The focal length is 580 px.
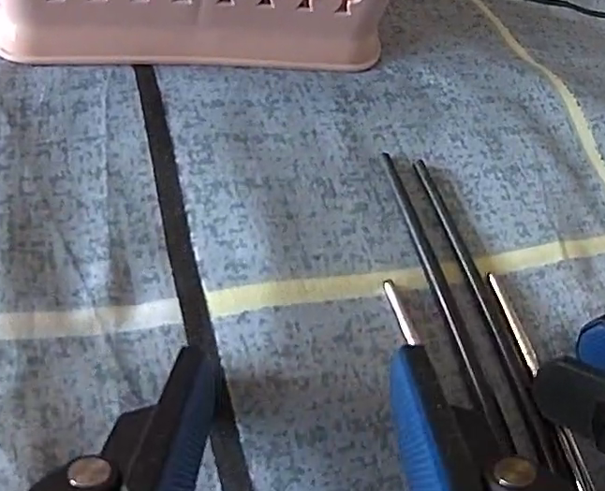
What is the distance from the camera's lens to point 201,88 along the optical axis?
0.590ft

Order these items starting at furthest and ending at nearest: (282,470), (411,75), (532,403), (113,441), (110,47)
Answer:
(411,75) → (110,47) → (532,403) → (282,470) → (113,441)

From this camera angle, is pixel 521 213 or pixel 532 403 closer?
pixel 532 403

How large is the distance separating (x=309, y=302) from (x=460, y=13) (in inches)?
6.99

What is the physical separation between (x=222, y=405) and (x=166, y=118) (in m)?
0.088

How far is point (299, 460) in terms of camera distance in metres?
0.125

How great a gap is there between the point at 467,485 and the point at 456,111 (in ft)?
0.517

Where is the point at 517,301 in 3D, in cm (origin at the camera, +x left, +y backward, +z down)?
(-6.5, -16.5, 1.7)

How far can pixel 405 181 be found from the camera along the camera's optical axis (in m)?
0.181

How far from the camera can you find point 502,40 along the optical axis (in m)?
0.247

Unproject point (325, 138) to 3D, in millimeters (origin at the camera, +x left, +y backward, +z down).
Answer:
(-7, -181, -34)

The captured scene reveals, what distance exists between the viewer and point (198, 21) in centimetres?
18.1

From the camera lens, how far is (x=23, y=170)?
5.72 inches

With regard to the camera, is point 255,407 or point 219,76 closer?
point 255,407

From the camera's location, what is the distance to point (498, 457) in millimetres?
85

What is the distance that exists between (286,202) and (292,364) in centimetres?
4.8

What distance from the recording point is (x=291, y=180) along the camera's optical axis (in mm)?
168

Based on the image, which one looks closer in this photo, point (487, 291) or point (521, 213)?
point (487, 291)

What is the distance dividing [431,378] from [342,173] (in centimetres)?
8.3

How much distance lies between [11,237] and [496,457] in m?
0.121

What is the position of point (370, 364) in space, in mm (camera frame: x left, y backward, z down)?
(-17, -144, 30)

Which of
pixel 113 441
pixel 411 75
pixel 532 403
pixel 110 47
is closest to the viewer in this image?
pixel 113 441

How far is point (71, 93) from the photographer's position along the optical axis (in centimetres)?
16.6
